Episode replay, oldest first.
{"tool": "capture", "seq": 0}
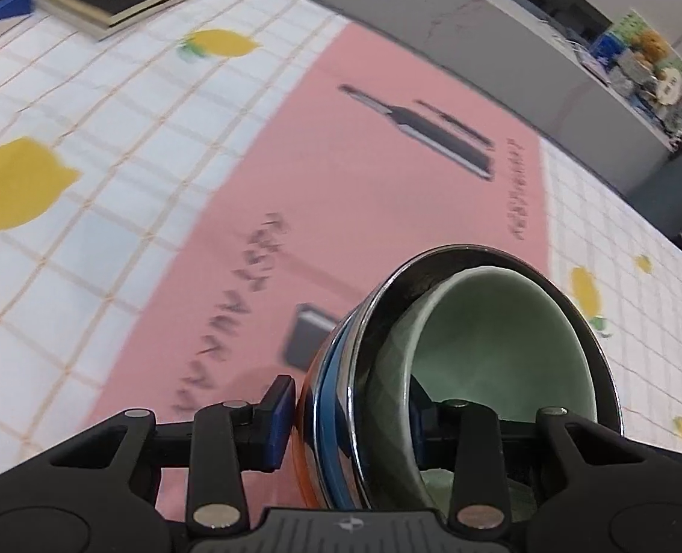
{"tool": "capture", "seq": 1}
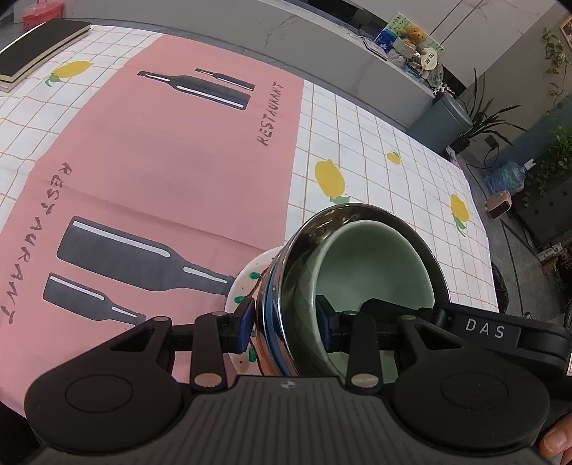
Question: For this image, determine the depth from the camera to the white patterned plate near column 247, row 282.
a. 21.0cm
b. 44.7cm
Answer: a. 21.0cm

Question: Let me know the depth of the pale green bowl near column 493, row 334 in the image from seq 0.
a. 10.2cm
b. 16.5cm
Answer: b. 16.5cm

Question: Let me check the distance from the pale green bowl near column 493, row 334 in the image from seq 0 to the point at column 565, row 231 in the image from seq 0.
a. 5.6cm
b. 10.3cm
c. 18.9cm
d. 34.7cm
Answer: d. 34.7cm

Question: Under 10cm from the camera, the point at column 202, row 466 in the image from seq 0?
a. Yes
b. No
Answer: a. Yes

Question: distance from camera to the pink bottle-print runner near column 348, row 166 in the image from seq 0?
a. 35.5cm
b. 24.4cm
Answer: a. 35.5cm

